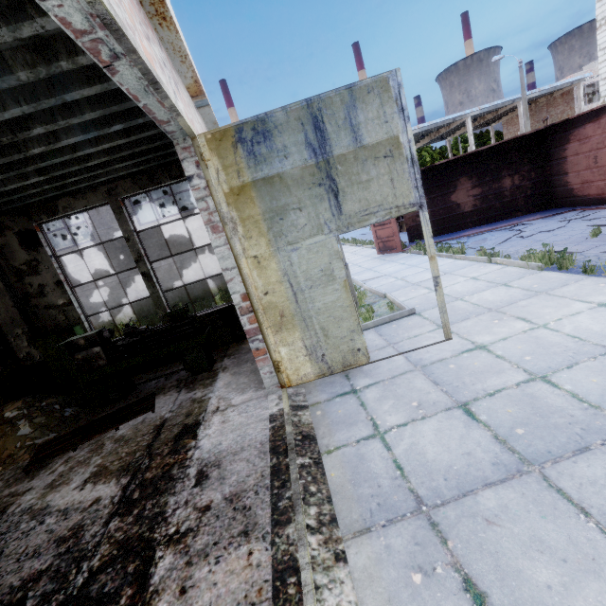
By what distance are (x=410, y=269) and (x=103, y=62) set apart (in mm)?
9513

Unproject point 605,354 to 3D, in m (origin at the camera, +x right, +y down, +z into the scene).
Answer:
(3.60, 0.61, 3.61)

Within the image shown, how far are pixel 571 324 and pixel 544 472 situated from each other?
9.51 feet

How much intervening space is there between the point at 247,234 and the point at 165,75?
6.25 ft

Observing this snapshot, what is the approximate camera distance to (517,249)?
28.5 ft

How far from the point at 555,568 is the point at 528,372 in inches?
90.0

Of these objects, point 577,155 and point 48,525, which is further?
point 577,155

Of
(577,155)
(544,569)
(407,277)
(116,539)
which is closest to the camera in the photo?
(544,569)

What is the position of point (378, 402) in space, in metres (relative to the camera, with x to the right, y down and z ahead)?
(1.00, 1.33, 4.03)

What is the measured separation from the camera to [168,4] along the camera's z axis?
128 inches

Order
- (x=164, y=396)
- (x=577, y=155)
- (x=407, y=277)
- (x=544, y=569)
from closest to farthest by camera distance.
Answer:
1. (x=544, y=569)
2. (x=164, y=396)
3. (x=407, y=277)
4. (x=577, y=155)

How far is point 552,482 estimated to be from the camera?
2.42 m

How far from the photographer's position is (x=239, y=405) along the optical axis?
4.85 m

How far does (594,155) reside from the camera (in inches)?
390

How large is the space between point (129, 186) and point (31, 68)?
4.30 m

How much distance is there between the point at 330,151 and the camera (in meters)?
4.05

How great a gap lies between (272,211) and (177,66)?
2379 millimetres

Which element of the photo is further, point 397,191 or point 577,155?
point 577,155

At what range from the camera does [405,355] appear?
497 cm

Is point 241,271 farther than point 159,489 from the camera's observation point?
Yes

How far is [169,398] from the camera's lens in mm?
5941

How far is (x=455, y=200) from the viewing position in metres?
13.2

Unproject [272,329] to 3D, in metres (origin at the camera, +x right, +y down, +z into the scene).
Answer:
(-0.47, 0.41, 4.62)
